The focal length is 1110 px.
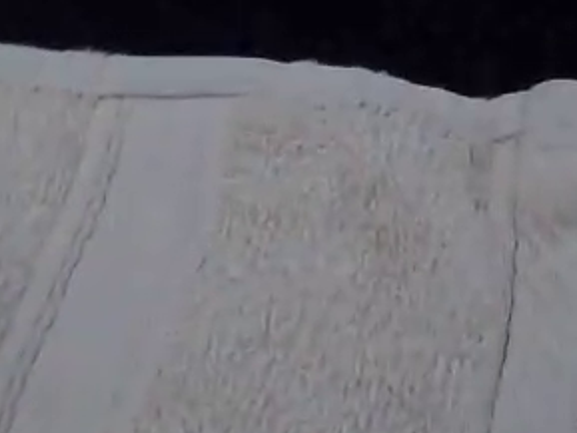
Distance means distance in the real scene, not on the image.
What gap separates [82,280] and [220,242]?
0.88 inches

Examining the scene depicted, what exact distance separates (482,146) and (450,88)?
1.3 centimetres

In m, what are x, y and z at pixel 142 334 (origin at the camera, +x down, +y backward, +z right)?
(0.017, -0.162, -0.022)

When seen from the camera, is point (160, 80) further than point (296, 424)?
Yes

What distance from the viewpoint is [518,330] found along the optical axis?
15.1 centimetres

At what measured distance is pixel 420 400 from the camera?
0.149 meters

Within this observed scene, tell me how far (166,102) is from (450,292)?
0.193 feet

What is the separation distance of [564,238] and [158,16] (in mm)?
83

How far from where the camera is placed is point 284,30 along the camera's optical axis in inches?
7.33

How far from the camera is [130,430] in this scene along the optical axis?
0.154 meters

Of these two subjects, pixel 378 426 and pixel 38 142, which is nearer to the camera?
pixel 378 426

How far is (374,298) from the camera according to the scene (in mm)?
157

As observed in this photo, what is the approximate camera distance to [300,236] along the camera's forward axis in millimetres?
165

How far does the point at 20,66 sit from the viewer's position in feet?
0.633

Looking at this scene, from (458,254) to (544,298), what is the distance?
0.014 metres

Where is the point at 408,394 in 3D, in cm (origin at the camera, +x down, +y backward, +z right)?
(2.4, -14.9, 1.6)

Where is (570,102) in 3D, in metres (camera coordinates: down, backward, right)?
(-0.018, -0.167, 0.044)

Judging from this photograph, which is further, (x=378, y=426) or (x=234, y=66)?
(x=234, y=66)

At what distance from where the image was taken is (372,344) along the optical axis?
154mm

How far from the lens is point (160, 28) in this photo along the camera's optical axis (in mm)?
192
